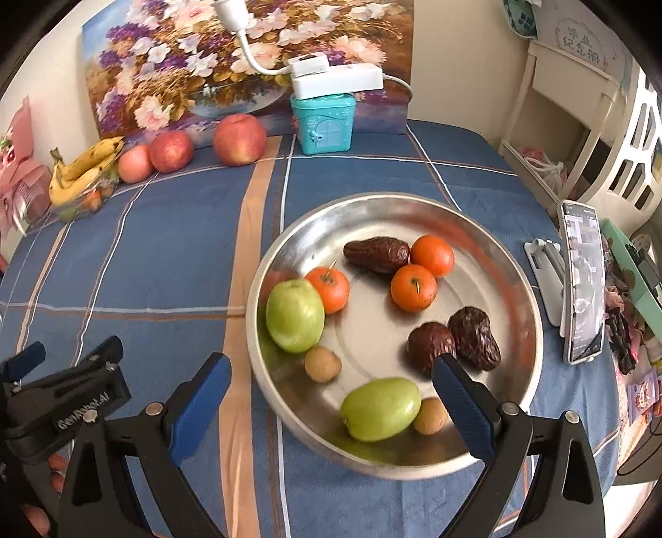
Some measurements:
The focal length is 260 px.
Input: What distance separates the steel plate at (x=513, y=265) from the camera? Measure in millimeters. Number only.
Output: 185
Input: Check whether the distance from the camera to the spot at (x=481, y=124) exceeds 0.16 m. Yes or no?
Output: Yes.
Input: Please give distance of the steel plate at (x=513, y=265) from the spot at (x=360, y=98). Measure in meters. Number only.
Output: 0.326
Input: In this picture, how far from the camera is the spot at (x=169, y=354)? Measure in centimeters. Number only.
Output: 17.7
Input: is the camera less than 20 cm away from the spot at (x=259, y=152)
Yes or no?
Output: No.
